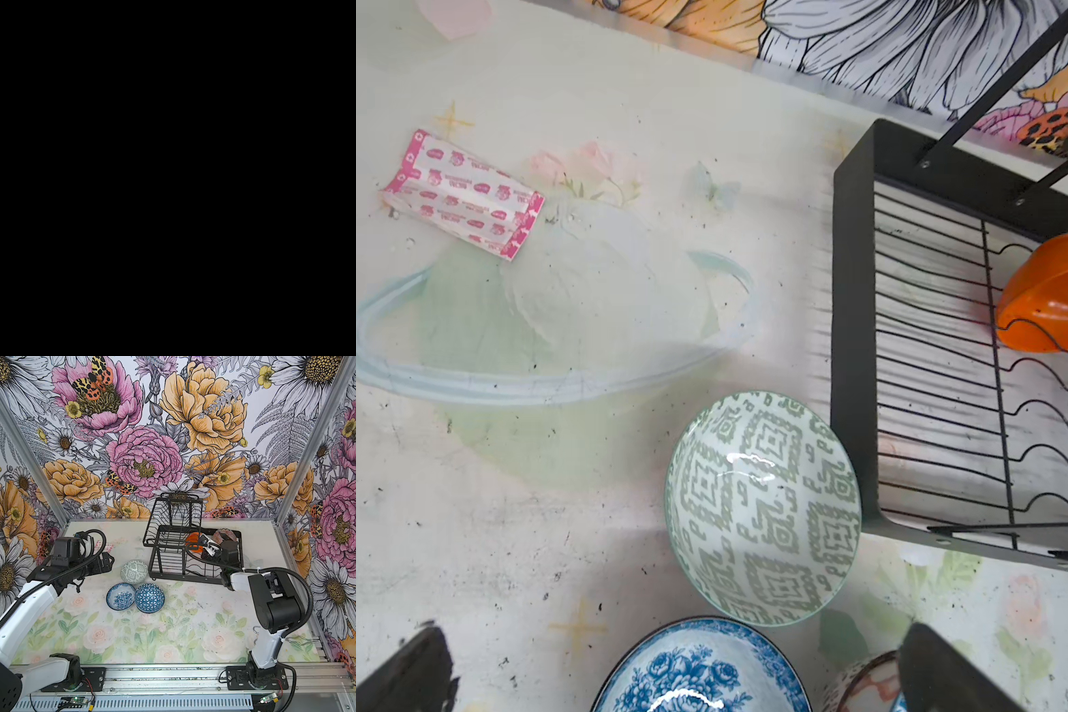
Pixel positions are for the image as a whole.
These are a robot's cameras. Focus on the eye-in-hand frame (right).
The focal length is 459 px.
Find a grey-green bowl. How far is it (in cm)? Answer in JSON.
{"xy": [763, 505], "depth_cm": 30.5}
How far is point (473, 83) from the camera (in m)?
0.33
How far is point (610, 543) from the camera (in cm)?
27.9
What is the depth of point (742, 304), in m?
0.35
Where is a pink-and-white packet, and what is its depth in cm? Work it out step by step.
Pixel: (464, 196)
Edges: (446, 231), (483, 162)
Span in pixels = √((483 - 446)² + (231 - 162)²) = 78 px
True span ≈ 5.4 cm
Depth = focal length × true span / span in pixels = 459 × 5.4 / 78 = 31.8 cm
